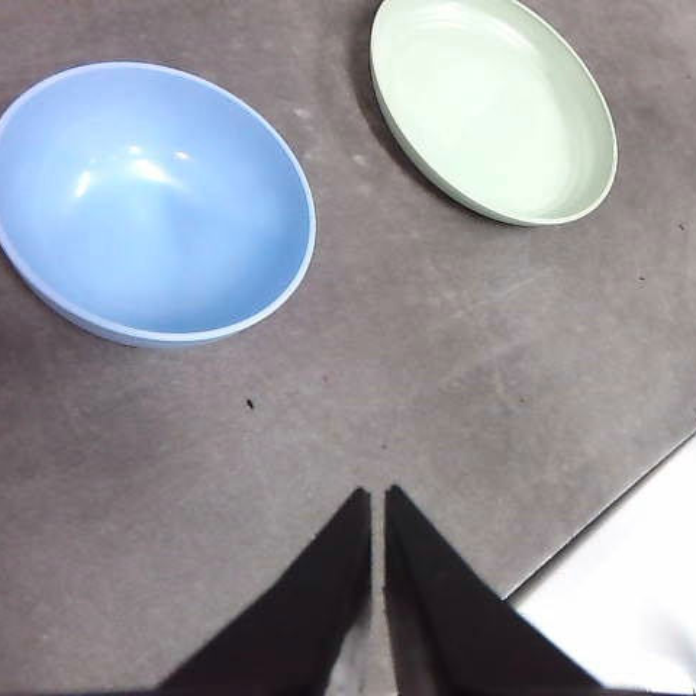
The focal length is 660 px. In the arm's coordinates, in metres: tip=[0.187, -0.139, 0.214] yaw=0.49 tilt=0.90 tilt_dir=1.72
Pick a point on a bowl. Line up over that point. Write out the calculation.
Bowl: at (148, 200)
Where the gripper would land: (209, 611)
Gap right in the picture: about -0.055 m
Gap up in the picture: about 0.188 m
Picture right, in the arm's axes = (cos(yaw), sin(yaw)) = (cos(0.49), sin(0.49)) = (0.882, 0.471)
Picture up, in the arm's axes = (-sin(yaw), cos(yaw)) = (-0.471, 0.882)
Move = gap right * picture right + gap up * picture up = -0.055 * (0.882, 0.471) + 0.188 * (-0.471, 0.882) = (-0.137, 0.140) m
New position = tip + move = (0.187, -0.139) + (-0.137, 0.140) = (0.050, 0.001) m
Distance to move = sqrt((-0.137)^2 + 0.140^2) = 0.196 m
Already lined up (within 0.02 m)? 0.196 >= 0.02, so no
